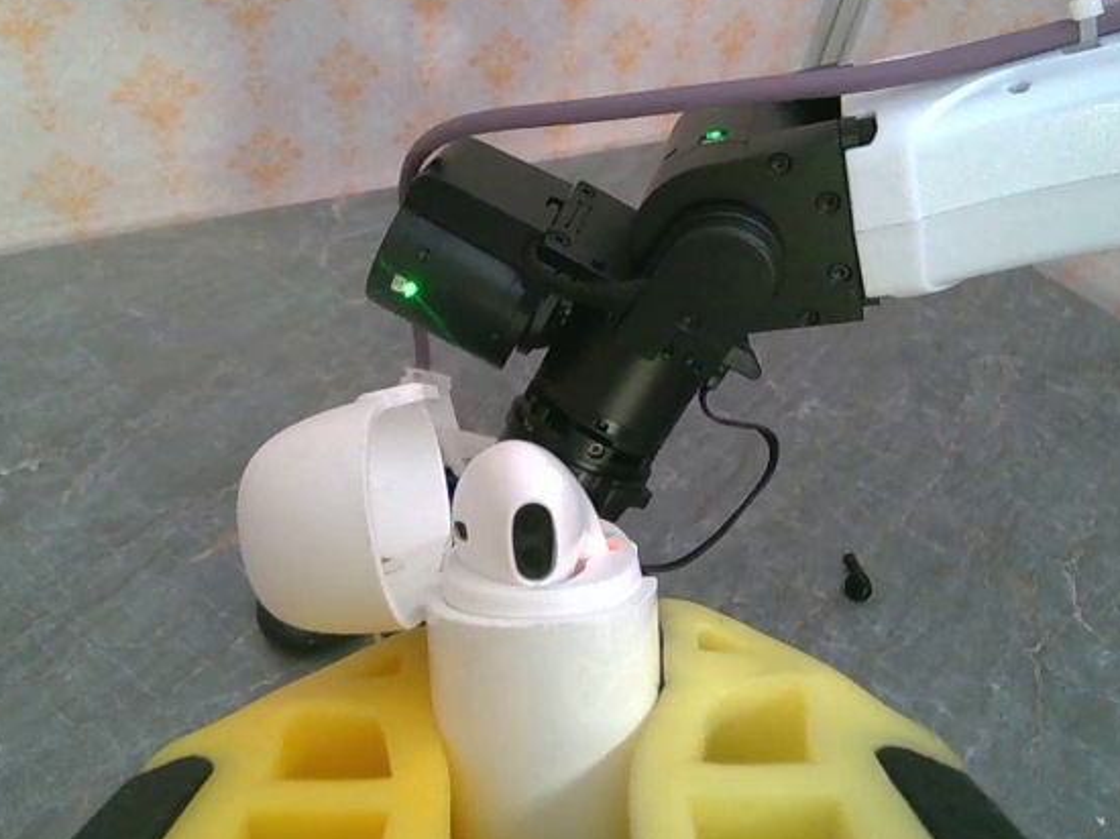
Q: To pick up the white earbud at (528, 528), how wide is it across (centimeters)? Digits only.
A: 1.2
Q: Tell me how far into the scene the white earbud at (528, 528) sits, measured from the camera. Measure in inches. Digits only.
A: 2.6
